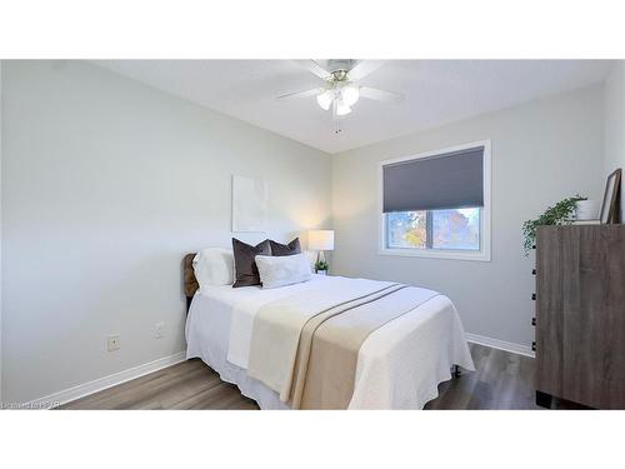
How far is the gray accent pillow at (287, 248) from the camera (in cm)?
268.9
